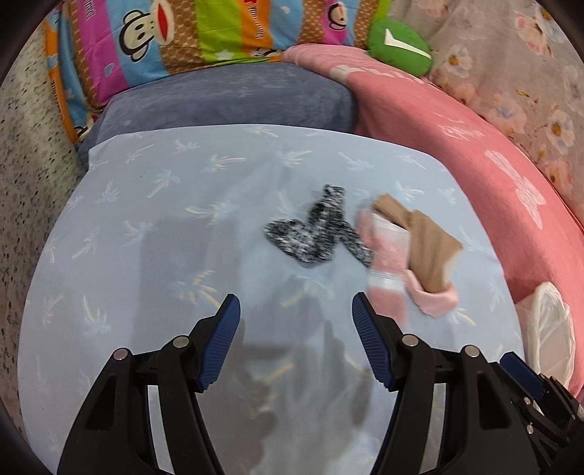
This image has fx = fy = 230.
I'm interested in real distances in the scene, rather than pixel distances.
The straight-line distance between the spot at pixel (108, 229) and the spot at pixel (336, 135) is 35.3 cm.
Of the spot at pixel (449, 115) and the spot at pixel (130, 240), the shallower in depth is the spot at pixel (130, 240).
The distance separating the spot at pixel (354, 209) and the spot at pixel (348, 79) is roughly 52.8 cm.
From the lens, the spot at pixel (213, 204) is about 22.4 cm away.
